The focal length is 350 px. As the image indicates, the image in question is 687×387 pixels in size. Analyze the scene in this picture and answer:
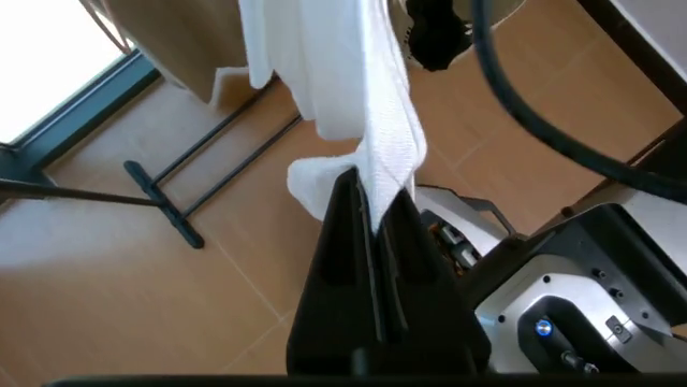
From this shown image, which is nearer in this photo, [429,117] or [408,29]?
[408,29]

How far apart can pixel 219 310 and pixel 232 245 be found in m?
0.223

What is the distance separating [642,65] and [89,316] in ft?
6.942

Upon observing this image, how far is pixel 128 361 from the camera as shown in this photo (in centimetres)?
118.1

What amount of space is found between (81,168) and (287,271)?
83.0 cm

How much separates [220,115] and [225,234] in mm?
429

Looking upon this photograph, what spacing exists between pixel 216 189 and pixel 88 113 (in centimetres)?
51.9

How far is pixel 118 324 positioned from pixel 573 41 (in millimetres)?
1899

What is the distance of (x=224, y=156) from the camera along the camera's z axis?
124.6cm

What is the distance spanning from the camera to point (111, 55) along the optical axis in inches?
46.54

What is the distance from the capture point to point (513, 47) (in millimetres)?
1256

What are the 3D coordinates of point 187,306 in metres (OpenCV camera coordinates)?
(-0.527, 0.388, 1.198)

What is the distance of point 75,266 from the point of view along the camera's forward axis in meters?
1.215

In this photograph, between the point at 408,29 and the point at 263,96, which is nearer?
the point at 408,29

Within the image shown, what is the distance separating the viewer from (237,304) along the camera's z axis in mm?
1197

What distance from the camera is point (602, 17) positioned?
1.211m

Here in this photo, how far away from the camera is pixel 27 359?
1.185m

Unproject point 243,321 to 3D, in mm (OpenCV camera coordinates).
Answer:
(-333, 437, 1192)

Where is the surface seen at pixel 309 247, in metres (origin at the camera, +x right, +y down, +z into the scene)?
(-0.107, 0.186, 1.218)

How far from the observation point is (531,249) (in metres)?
0.365

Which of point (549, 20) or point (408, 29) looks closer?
point (408, 29)
